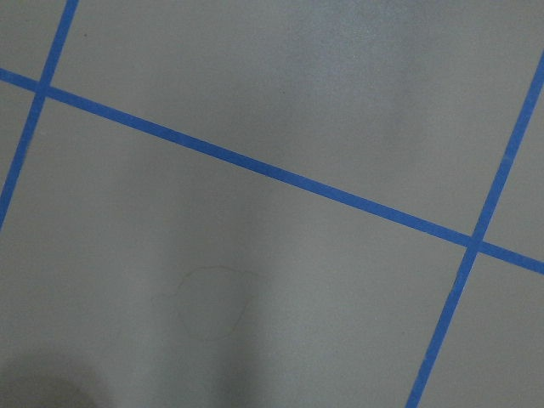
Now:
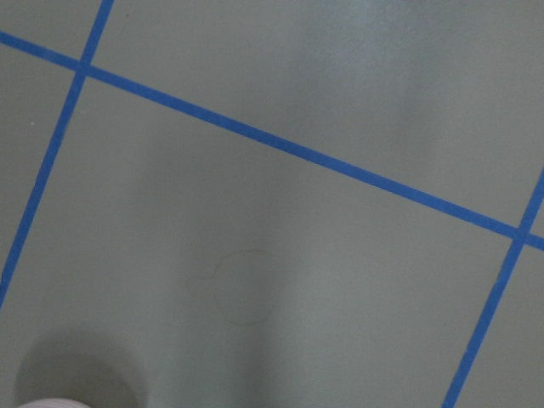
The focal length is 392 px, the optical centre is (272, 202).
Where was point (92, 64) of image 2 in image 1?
[51, 85]
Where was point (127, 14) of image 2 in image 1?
[86, 35]
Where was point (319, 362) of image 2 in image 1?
[284, 373]
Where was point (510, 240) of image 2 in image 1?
[464, 248]
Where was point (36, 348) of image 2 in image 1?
[3, 369]
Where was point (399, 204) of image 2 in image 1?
[357, 217]
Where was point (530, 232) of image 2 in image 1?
[483, 240]
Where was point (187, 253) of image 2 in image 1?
[151, 270]
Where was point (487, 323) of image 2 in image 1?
[445, 329]
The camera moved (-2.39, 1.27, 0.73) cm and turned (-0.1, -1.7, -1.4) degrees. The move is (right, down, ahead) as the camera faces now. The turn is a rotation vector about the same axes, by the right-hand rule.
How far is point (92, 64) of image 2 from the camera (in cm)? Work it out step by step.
Match in image 1: (51, 85)
Lens distortion: small
Without the rotation = (51, 85) rotated by (0.1, 1.7, 1.4) degrees = (69, 81)
Shift in x = 69 - 92 = -23 px
Pixels from centre = 69 - 272 = -203 px
Depth = (focal length × move right - pixels from centre × move ahead) / shift = (392 × (-2.39) - (-203) × 0.73) / (-23) = (-936.88 - (-148.19)) / (-23) = -788.69 / (-23) = 34.3 cm
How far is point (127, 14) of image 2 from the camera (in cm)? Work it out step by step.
Match in image 1: (86, 35)
Lens distortion: small
Without the rotation = (86, 35) rotated by (0.1, 1.7, 1.4) degrees = (104, 32)
Shift in x = 104 - 127 = -23 px
Pixels from centre = 104 - 272 = -168 px
Depth = (focal length × move right - pixels from centre × move ahead) / shift = (392 × (-2.39) - (-168) × 0.73) / (-23) = (-936.88 - (-122.64)) / (-23) = -814.24 / (-23) = 35.4 cm
